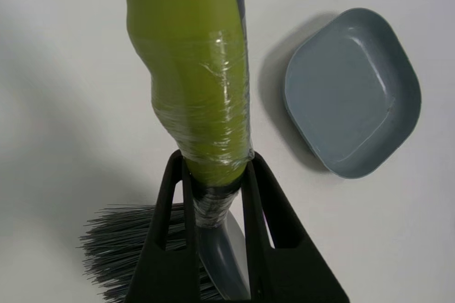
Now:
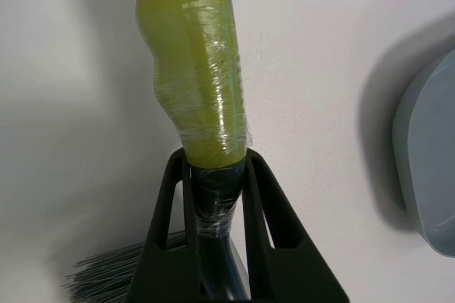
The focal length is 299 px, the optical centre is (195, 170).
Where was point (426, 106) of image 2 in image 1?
[304, 81]
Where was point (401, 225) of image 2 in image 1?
[317, 166]
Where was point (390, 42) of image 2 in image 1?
[266, 47]
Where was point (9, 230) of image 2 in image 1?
[45, 209]
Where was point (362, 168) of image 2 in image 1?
[273, 131]
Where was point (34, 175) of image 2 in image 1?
[56, 171]
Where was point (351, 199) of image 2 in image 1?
[272, 153]
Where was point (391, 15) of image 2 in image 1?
[261, 31]
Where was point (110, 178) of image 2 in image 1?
[103, 165]
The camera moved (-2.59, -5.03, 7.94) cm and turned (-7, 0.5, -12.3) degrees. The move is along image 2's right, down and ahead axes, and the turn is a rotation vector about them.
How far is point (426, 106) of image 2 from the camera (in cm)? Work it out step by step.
Same point in image 1: (304, 81)
Lens distortion: small
With the camera's turn undone = (304, 81) rotated by (7, -0.5, 12.3) degrees = (326, 67)
Disparity in x = 326 - 426 = -100 px
Pixels from centre = 326 - 195 = 131 px
Depth = (focal length · move right - pixels from centre · move ahead) / disparity = (299 · (-2.59) - 131 · 7.94) / (-100) = (-774.41 - 1040.14) / (-100) = -1814.55 / (-100) = 18.1 cm
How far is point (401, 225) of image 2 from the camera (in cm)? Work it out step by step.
Same point in image 1: (317, 166)
Lens distortion: small
With the camera's turn undone = (317, 166) rotated by (7, -0.5, 12.3) degrees = (316, 156)
Disparity in x = 316 - 401 = -85 px
Pixels from centre = 316 - 195 = 121 px
Depth = (focal length · move right - pixels from centre · move ahead) / disparity = (299 · (-2.59) - 121 · 7.94) / (-85) = (-774.41 - 960.74) / (-85) = -1735.15 / (-85) = 20.4 cm
